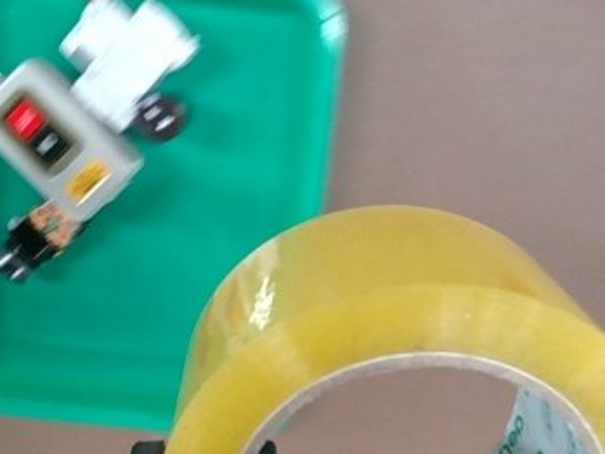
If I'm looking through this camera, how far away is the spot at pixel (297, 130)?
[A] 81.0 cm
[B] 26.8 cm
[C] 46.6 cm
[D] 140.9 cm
C
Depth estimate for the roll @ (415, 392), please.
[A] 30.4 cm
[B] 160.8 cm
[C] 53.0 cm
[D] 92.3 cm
C
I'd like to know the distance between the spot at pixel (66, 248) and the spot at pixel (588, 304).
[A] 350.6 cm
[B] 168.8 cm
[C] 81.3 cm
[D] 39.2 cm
D
